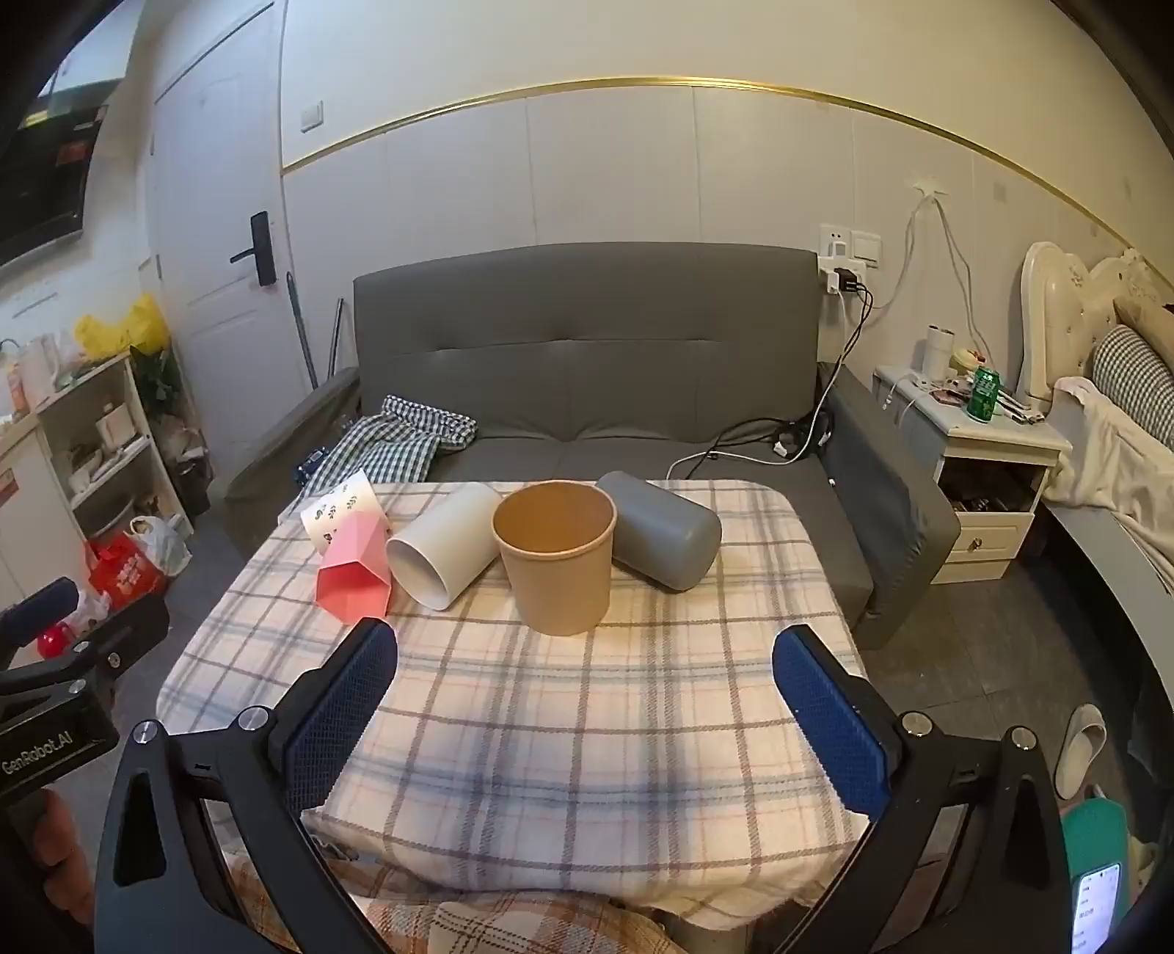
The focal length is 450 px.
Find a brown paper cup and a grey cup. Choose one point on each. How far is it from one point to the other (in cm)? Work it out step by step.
Brown paper cup: at (558, 564), depth ≈ 27.8 cm
Grey cup: at (664, 532), depth ≈ 33.3 cm
Gap in the image plane ≈ 7.7 cm
Depth gap = 33.3 − 27.8 = 5.5 cm
Distance = √(gap in the image plane² + depth gap²) = √(7.7² + 5.5²) = 9.5 cm
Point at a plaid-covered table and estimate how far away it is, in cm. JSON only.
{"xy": [587, 719], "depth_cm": 26.2}
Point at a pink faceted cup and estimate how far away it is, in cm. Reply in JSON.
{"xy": [355, 572], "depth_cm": 33.8}
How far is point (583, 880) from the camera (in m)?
0.17
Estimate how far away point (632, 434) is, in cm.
103.1
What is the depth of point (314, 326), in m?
1.15
